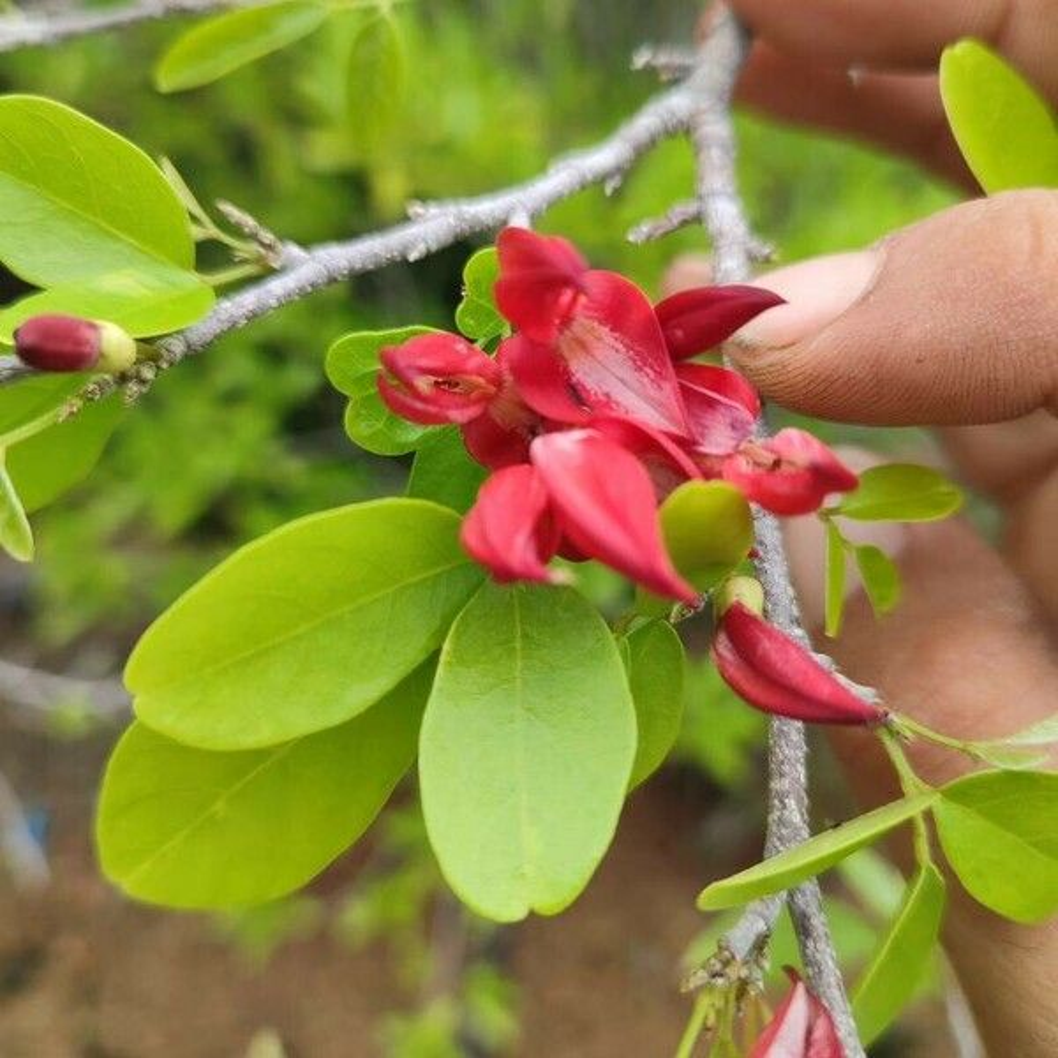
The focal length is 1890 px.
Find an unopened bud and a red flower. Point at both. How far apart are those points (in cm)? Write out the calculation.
Unopened bud: at (73, 344), depth ≈ 16.8 cm
Red flower: at (577, 512), depth ≈ 15.7 cm
Offset in the image plane ≈ 4.7 cm
Depth offset = 16.8 − 15.7 = 1.1 cm
Distance = √(offset in the image plane² + depth offset²) = √(4.7² + 1.1²) = 4.8 cm
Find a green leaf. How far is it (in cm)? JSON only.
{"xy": [302, 626], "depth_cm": 17.0}
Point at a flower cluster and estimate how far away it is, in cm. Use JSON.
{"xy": [598, 415], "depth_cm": 17.3}
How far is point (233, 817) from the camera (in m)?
0.184
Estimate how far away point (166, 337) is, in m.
0.186
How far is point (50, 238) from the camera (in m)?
0.189
